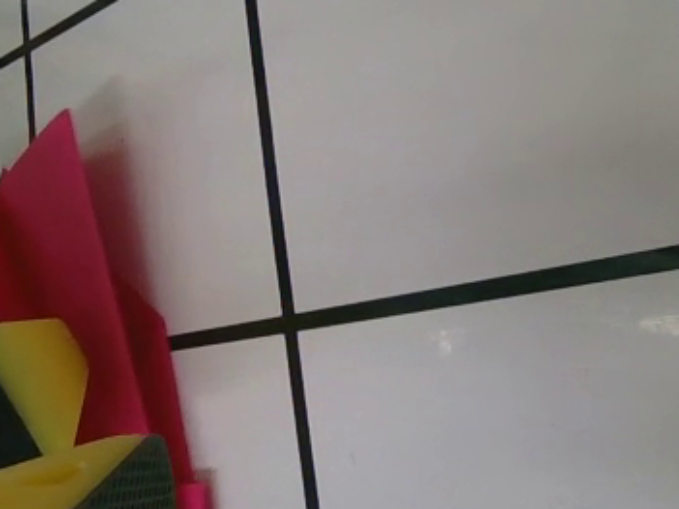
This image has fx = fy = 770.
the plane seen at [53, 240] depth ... 0.22 meters.
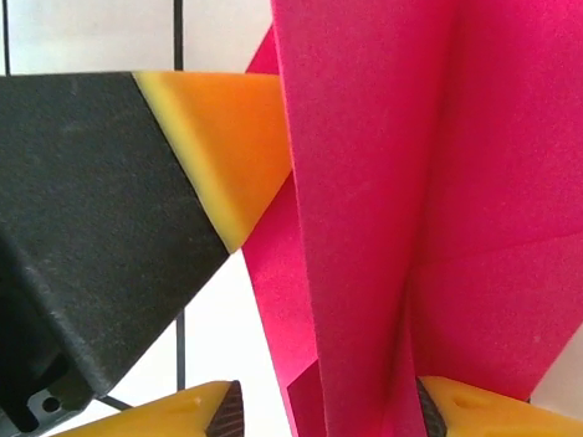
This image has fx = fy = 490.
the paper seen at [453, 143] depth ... 0.10 meters.
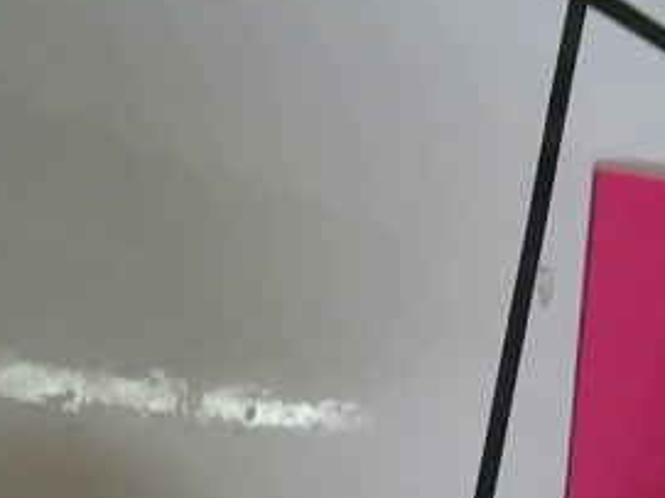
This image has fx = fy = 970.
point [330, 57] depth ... 0.12 meters.
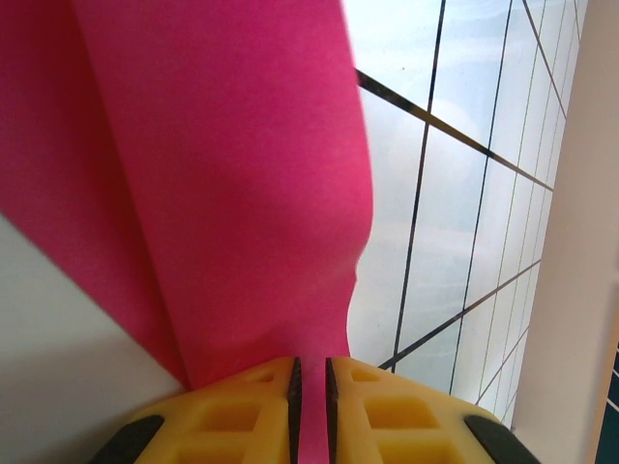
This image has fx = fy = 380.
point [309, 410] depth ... 0.10 meters.
